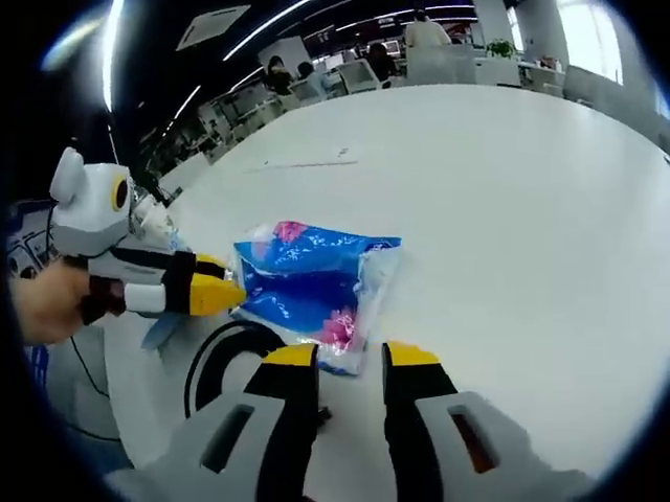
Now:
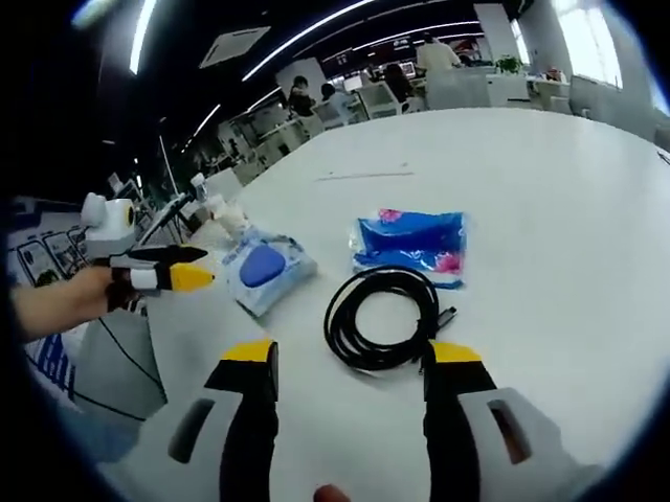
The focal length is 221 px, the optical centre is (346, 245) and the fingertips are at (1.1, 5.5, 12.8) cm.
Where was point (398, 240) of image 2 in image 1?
[275, 280]
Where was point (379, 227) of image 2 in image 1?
[261, 257]
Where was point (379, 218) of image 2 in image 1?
[274, 236]
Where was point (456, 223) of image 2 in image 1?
[355, 270]
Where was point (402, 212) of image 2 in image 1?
[307, 228]
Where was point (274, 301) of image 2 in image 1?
[165, 336]
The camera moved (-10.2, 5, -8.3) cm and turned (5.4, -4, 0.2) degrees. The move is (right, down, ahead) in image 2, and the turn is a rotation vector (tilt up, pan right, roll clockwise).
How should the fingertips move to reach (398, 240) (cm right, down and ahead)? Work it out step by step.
Same point in image 1: (275, 280)
Lens distortion: small
With the camera's turn undone = (275, 280) rotated by (-5.4, 4, -0.2) degrees = (291, 301)
Parallax in x = 291 − 398 = -107 px
Pixels from centre = 291 − 346 = -55 px
Depth = (focal length × move right − pixels from centre × move ahead) / parallax = (221 × (-10.2) − (-55) × (-8.3)) / (-107) = (-2254.2 − 456.5) / (-107) = -2710.7 / (-107) = 25.3 cm
Right of the camera = (x − centre x) × depth / focal length = (398 − 346) × 25.3 / 221 = 6.0 cm
Down from the camera = (y − centre y) × depth / focal length = (240 − 245) × 25.3 / 221 = -0.6 cm
From the fingertips = (right, down, depth) − fingertips = (6.0, -0.6, 25.3) − (1.1, 5.5, 12.8) = (4.9, -6.1, 12.5) cm
Would closing now pinch that exact spot? no
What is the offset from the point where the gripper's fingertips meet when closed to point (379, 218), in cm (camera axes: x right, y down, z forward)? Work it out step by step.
Same point in image 1: (274, 236)
Lens distortion: small
With the camera's turn undone = (274, 236) rotated by (-5.4, 4, -0.2) degrees = (291, 257)
Parallax in x = 291 − 379 = -88 px
Pixels from centre = 291 − 346 = -55 px
Depth = (focal length × move right − pixels from centre × move ahead) / parallax = (221 × (-10.2) − (-55) × (-8.3)) / (-88) = (-2254.2 − 456.5) / (-88) = -2710.7 / (-88) = 30.8 cm
Right of the camera ≈ 4.7 cm
Down from the camera ≈ -3.9 cm
From the fingertips = (right, down, depth) − fingertips = (4.7, -3.9, 30.8) − (1.1, 5.5, 12.8) = (3.6, -9.4, 18.0) cm
Would closing now pinch that exact spot? no
